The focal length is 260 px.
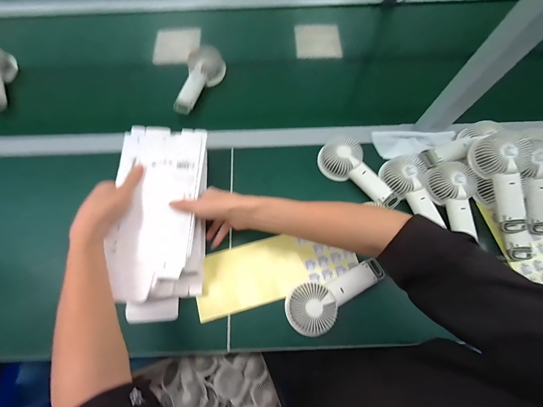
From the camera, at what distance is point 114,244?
41.1 cm

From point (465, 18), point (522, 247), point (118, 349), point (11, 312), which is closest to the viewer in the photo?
point (118, 349)

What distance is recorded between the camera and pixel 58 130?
2.361 ft

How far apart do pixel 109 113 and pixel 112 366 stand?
761mm

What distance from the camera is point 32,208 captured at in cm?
55.9

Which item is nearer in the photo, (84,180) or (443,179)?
(443,179)

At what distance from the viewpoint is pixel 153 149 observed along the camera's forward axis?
1.550 ft

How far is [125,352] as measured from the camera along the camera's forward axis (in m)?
0.328

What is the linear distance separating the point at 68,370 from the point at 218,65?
631 mm

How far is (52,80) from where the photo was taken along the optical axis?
69.8cm

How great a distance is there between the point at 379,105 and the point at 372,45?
7.95 inches

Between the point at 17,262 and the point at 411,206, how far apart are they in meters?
0.810

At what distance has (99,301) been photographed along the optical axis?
13.01 inches

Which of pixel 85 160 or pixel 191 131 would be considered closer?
pixel 191 131

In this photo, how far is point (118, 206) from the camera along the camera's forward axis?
1.298 feet

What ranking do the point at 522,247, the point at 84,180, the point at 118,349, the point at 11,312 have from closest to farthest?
1. the point at 118,349
2. the point at 522,247
3. the point at 11,312
4. the point at 84,180

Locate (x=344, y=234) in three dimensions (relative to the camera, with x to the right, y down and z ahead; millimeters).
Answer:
(99, 42, 349)

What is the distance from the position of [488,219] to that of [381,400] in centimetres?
40.7

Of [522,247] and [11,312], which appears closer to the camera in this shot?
[522,247]

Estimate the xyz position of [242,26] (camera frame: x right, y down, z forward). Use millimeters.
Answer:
(-112, -690, 1001)

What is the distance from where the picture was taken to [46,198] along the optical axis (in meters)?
0.572

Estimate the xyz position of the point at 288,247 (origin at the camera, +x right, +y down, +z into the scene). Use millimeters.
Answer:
(32, 84, 492)

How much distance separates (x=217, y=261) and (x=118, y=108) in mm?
659
